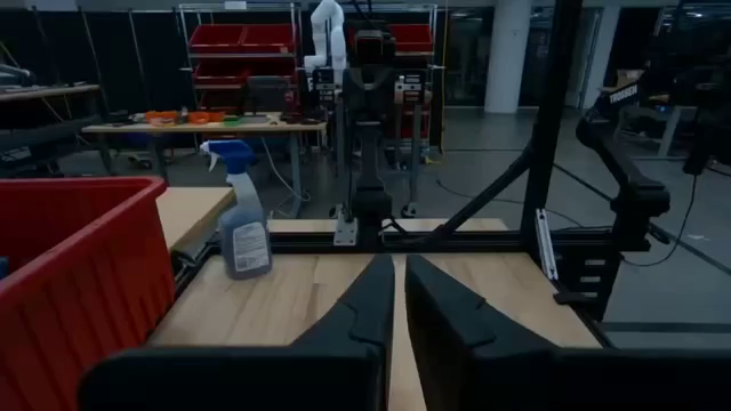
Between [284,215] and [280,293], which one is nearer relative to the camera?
[280,293]

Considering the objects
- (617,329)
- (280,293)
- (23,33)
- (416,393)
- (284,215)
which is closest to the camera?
(416,393)

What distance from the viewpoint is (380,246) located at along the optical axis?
33.20 inches

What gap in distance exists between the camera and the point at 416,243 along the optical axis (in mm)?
840

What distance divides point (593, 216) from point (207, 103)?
4.075m

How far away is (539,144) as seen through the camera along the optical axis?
75.9 centimetres

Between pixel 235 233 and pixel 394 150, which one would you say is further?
pixel 394 150

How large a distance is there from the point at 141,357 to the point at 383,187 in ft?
2.539

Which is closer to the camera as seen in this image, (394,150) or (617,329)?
(617,329)

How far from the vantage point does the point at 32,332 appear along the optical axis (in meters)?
0.333

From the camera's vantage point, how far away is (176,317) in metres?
0.633

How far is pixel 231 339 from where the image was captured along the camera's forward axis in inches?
22.95

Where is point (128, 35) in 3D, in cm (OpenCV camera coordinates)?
(-287.8, -208.0, 439.5)

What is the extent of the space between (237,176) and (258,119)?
7.913 feet

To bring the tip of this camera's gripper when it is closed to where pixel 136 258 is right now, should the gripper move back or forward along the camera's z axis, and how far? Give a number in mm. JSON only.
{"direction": "forward", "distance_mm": 386}

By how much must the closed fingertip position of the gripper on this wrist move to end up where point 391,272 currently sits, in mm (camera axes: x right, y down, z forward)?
(-4, -4, -19)

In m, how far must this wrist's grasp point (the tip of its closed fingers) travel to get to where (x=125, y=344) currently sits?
0.515

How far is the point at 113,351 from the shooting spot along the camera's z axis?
0.452 m

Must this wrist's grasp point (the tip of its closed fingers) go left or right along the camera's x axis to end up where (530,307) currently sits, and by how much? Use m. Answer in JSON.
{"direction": "right", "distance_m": 0.279}

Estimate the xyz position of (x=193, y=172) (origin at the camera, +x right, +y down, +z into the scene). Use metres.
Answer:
(-1.947, -0.402, 4.113)

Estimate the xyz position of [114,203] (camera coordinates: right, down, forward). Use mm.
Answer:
(-403, -8, 584)

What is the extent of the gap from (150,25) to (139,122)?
2.153 m

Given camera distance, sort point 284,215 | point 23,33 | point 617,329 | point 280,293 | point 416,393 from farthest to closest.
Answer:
point 23,33
point 284,215
point 617,329
point 280,293
point 416,393

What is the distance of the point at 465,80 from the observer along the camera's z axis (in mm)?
6219

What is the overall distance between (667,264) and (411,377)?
284.7 centimetres

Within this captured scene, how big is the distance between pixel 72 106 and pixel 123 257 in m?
4.403

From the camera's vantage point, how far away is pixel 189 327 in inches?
24.06
